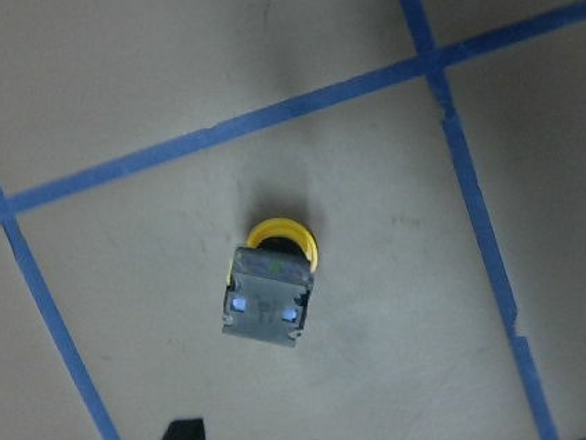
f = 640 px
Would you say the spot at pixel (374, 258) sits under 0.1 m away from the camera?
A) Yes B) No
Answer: B) No
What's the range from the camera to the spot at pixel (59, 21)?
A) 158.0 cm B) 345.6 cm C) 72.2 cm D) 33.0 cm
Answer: D) 33.0 cm
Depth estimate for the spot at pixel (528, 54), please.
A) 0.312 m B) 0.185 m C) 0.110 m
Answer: A) 0.312 m
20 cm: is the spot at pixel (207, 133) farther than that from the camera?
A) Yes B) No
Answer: A) Yes
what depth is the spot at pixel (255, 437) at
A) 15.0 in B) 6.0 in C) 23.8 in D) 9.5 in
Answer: A) 15.0 in
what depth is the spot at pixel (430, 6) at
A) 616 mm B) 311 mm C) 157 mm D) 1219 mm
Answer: B) 311 mm
